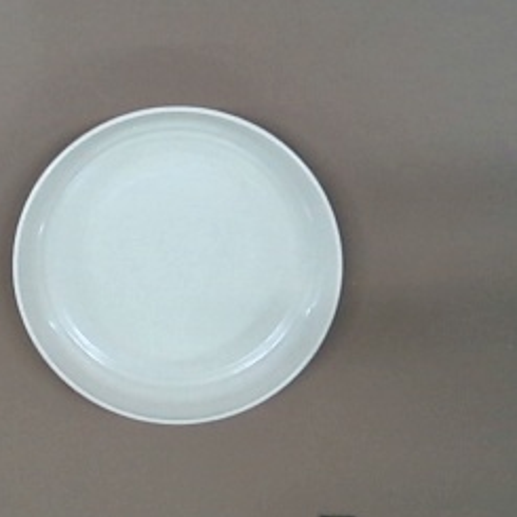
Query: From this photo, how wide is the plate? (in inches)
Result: Roughly 7.7 inches
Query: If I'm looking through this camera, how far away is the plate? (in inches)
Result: Roughly 20.2 inches
